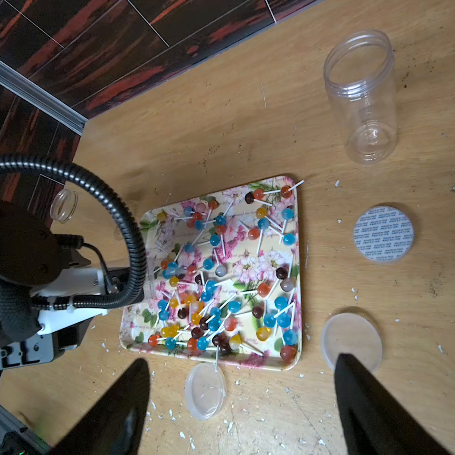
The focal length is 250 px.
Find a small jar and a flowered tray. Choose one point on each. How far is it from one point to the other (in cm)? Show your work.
Small jar: pixel (360, 103), depth ≈ 21.2 cm
Flowered tray: pixel (251, 264), depth ≈ 32.7 cm
Gap in the image plane ≈ 16.5 cm
Depth gap = 32.7 - 21.2 = 11.5 cm
Total distance = √(gap in the image plane² + depth gap²) = √(16.5² + 11.5²) = 20.1 cm
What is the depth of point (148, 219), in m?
0.460
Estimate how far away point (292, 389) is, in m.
0.263
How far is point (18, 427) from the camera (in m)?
0.488
